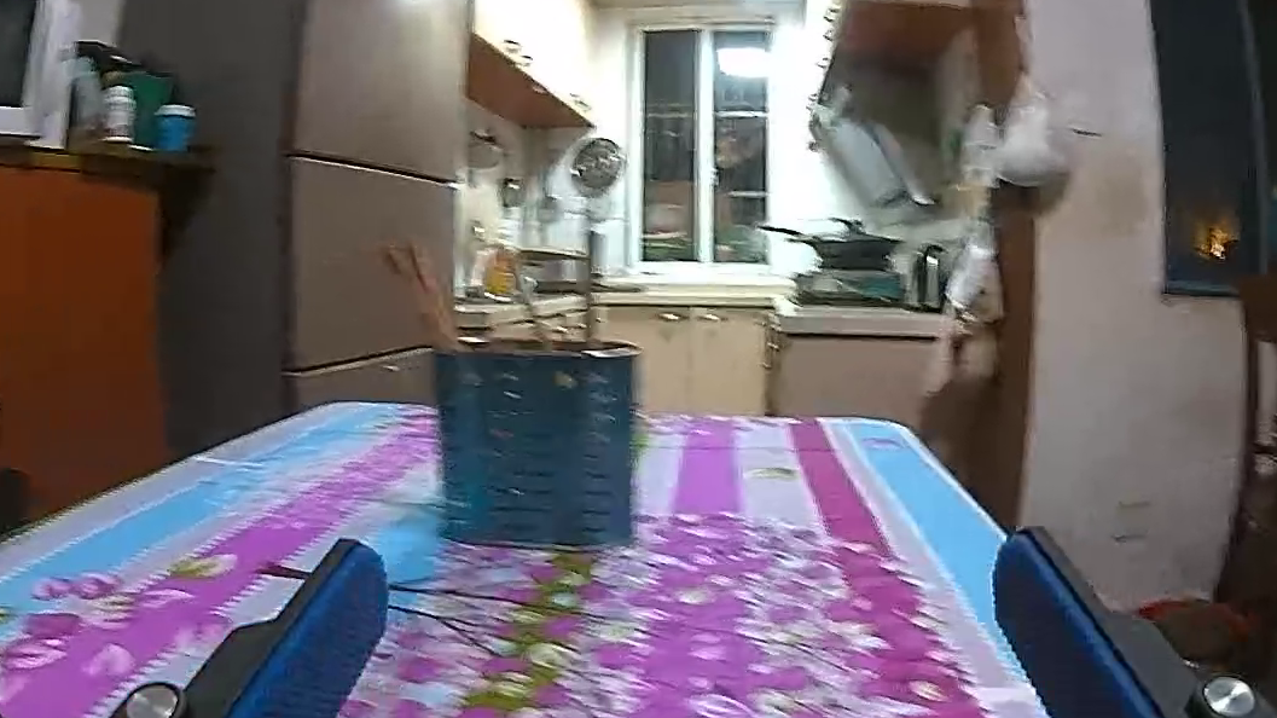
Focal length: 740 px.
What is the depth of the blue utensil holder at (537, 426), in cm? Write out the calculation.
Physical size ≈ 13.8 cm
Opposite edges: (440, 444), (633, 447)
Size in the image = √((633 − 440)² + (447 − 444)²) = 193 px
Distance = focal length × physical size / size in the image = 740 × 13.8 / 193 = 52.9 cm
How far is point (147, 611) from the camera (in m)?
0.338
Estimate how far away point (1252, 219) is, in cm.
159.4
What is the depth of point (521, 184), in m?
3.673
